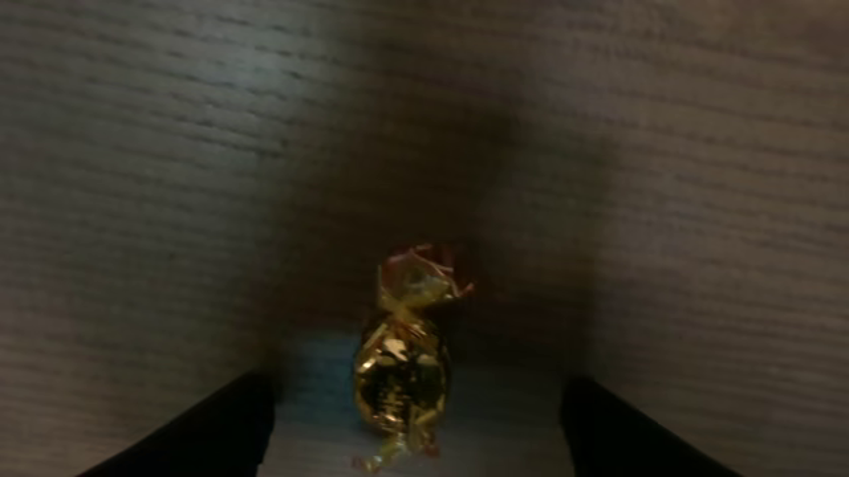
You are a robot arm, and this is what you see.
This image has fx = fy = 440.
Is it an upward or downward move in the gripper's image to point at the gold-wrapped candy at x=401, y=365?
up
